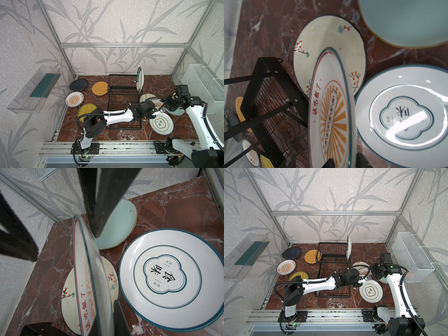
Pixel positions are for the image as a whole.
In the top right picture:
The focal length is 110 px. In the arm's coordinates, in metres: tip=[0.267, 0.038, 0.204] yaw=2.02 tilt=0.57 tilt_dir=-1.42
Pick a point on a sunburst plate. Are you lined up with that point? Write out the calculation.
Sunburst plate: pixel (333, 117)
Where the gripper would land: (369, 95)
Gap right in the picture ≈ -0.018 m
Gap up in the picture ≈ 0.009 m (measured in the arm's xy plane; from this camera angle, the point appears below the landing spot)
Picture right, in the arm's axes = (cos(yaw), sin(yaw)) = (cos(2.02), sin(2.02)) = (-0.434, 0.901)
Picture up, in the arm's axes = (-sin(yaw), cos(yaw)) = (-0.901, -0.434)
Move = gap right × picture right + gap up × picture up = -0.018 × (-0.434, 0.901) + 0.009 × (-0.901, -0.434) = (0.000, -0.020) m
New position = tip + move = (0.267, 0.038) + (0.000, -0.020) = (0.267, 0.018) m
Distance to move = √(0.000² + (-0.020)²) = 0.02000 m
Lined up (within 0.02 m)? 0.02000 ≥ 0.02, so no
